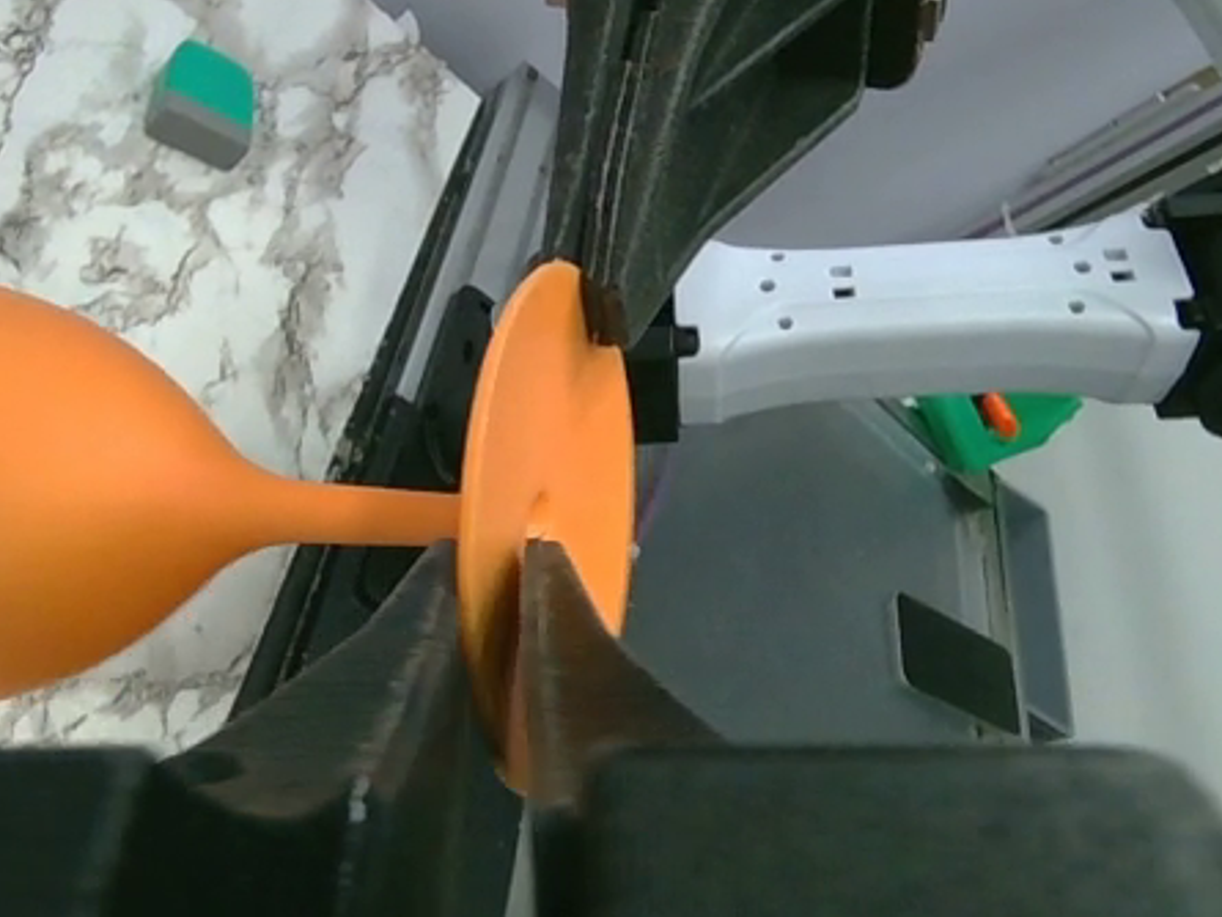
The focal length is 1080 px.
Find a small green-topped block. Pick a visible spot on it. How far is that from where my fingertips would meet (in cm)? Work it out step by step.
Where the fingertips would meet: pixel (498, 564), depth ≈ 14.9 cm
Small green-topped block: pixel (204, 97), depth ≈ 48.7 cm
Forward = object depth − fingertip depth = 48.7 − 14.9 = 33.8 cm
Right of the fingertips ≈ -14.9 cm
Down from the fingertips ≈ -16.9 cm
Distance = √(forward² + right² + down²) = √(33.8² + (-14.9)² + (-16.9)²) = 40.6 cm
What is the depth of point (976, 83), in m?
0.677
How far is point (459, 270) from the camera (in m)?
0.589
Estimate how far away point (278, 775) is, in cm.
7.2
